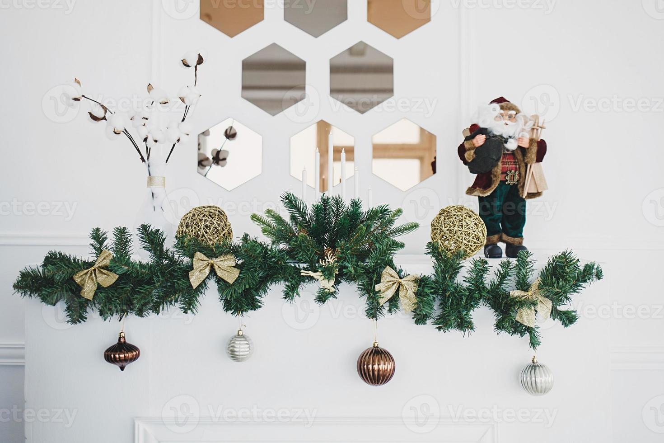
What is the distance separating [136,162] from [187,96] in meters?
0.35

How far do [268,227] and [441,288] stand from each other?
0.34 m

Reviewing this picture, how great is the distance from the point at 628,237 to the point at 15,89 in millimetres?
1881

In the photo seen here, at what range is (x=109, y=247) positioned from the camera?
0.99m

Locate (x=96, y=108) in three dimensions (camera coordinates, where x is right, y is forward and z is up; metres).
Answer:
(-0.58, 1.16, 0.28)

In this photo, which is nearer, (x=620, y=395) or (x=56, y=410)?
(x=56, y=410)

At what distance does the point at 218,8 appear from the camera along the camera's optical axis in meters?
1.43

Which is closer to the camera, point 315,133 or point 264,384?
point 264,384

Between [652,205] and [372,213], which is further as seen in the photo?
[652,205]

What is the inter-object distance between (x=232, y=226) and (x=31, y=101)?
0.70 metres

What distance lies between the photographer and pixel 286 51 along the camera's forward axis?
143cm

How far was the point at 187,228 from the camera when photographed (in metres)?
0.93

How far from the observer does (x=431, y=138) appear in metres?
1.44

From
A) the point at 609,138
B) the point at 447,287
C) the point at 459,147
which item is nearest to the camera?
the point at 447,287

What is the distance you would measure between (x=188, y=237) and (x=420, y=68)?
0.91m

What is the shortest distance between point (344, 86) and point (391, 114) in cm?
17

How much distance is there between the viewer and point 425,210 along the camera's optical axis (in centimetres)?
143

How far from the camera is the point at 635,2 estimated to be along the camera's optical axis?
4.77 feet

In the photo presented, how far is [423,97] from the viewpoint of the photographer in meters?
1.44

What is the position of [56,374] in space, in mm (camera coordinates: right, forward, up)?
(-538, 921, -299)

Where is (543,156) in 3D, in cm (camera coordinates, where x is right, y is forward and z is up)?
(53, 119, 16)

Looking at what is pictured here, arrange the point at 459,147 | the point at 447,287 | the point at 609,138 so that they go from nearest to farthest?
the point at 447,287
the point at 459,147
the point at 609,138

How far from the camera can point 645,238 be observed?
4.64 ft
